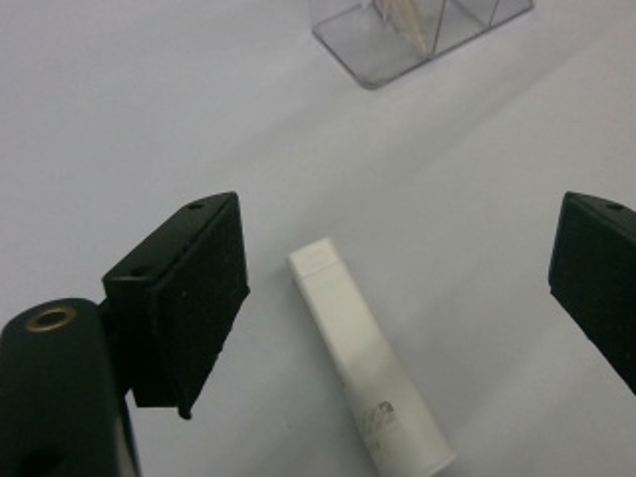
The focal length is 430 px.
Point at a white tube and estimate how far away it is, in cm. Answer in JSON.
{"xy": [406, 442], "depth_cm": 13.5}
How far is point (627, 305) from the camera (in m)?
0.084
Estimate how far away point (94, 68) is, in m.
0.229
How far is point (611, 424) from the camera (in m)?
0.159
